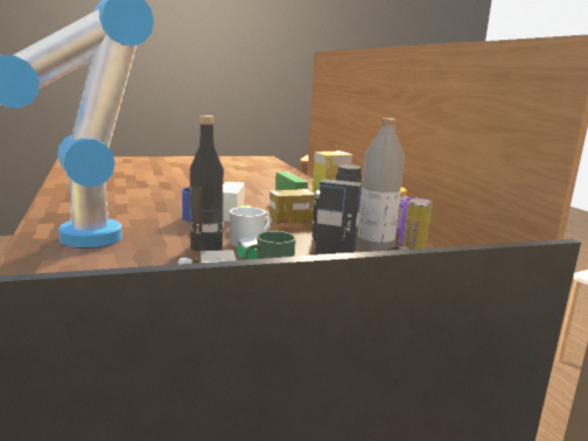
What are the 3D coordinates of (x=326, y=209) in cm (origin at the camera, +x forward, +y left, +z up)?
(113.3, -7.0, 2.4)

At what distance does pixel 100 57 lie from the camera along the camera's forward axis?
1093 millimetres

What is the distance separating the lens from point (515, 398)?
3.145ft

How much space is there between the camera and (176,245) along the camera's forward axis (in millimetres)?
1200

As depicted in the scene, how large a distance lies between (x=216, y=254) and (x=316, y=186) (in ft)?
1.946

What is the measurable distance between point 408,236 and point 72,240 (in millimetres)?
758

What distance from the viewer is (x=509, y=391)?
0.948 m

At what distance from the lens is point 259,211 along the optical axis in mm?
1257

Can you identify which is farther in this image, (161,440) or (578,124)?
(578,124)

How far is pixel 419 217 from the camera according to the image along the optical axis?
45.72 inches

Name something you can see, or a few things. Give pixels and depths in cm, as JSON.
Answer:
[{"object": "box", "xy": [337, 217], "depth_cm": 113.0}, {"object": "bottle", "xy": [207, 193], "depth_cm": 112.8}]

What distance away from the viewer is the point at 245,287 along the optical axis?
2.355ft

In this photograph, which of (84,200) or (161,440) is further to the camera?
(84,200)

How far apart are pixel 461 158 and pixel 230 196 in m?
0.662

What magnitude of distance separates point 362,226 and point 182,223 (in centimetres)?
49.2

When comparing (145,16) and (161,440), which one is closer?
(161,440)

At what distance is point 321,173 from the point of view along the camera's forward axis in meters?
1.561

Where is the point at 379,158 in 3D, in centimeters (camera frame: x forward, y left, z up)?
(112.9, -18.6, 13.5)
